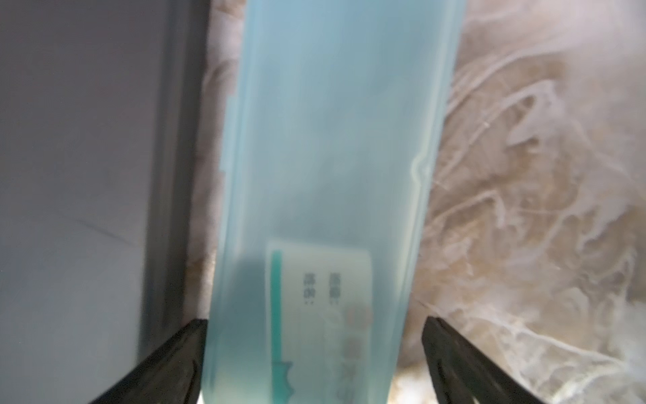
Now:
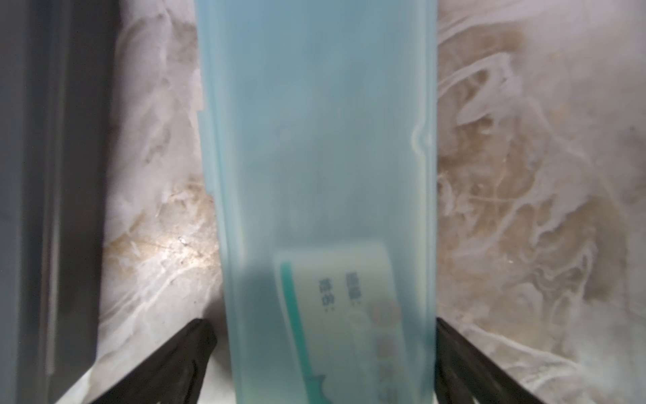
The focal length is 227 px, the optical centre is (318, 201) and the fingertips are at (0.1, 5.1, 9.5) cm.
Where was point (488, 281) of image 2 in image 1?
[538, 287]
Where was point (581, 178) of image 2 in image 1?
[620, 190]
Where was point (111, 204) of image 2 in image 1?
[193, 227]
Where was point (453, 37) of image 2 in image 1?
[502, 68]
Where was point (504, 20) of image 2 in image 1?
[549, 51]
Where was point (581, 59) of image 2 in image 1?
[617, 83]
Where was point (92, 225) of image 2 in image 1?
[182, 248]
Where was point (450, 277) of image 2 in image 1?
[503, 284]
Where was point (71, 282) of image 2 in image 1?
[171, 301]
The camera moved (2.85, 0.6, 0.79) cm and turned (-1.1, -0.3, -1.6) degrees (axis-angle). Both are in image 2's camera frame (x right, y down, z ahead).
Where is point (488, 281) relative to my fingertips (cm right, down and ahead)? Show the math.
Same point in image 1: (538, 287)
Lens distortion: small
With the camera's turn undone = (538, 287) rotated by (1.1, 0.3, 1.6) degrees = (536, 289)
Parallax in x = 536 - 488 = 48 px
Pixels from centre = 536 - 318 = 218 px
Depth = (focal length × move right - pixels from centre × move ahead) / parallax = (227 × 2.85 - 218 × 0.79) / 48 = (646.95 - 172.22) / 48 = 474.73 / 48 = 9.9 cm
Right of the camera ≈ 7.5 cm
Down from the camera ≈ 3.3 cm
From the fingertips = (right, down, depth) - fingertips = (7.5, 3.3, 9.9) - (0.1, 5.1, 9.5) = (7.4, -1.8, 0.4) cm
Between the fingers? no
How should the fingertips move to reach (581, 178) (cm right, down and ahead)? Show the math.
Same point in image 1: (620, 190)
Lens distortion: small
With the camera's turn undone = (620, 190) rotated by (1.1, 0.3, 1.6) degrees = (624, 194)
Parallax in x = 624 - 581 = 43 px
Pixels from centre = 624 - 318 = 306 px
Depth = (focal length × move right - pixels from centre × move ahead) / parallax = (227 × 2.85 - 306 × 0.79) / 43 = (646.95 - 241.74) / 43 = 405.21 / 43 = 9.4 cm
Right of the camera = (x - centre x) × depth / focal length = (581 - 318) × 9.4 / 227 = 10.9 cm
Down from the camera = (y - centre y) × depth / focal length = (178 - 201) × 9.4 / 227 = -1.0 cm
From the fingertips = (right, down, depth) - fingertips = (10.9, -1.0, 9.4) - (0.1, 5.1, 9.5) = (10.8, -6.1, -0.1) cm
Between the fingers? no
